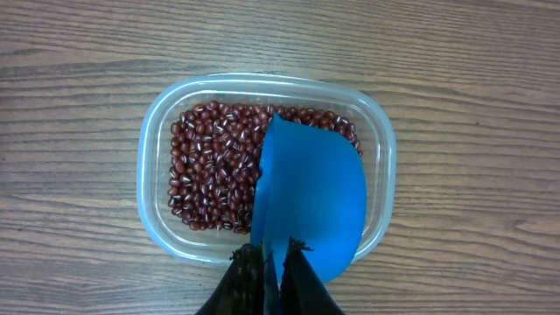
range to the spot at pixel [82, 301] (cm) = 23.7
range to the spot at pixel [141, 249] (cm) = 24.0
range to the spot at pixel [224, 237] (cm) = 20.2
range to the spot at pixel [24, 85] (cm) = 22.7
range to the spot at pixel [304, 55] (cm) = 24.8
range to the spot at pixel [38, 113] (cm) = 22.9
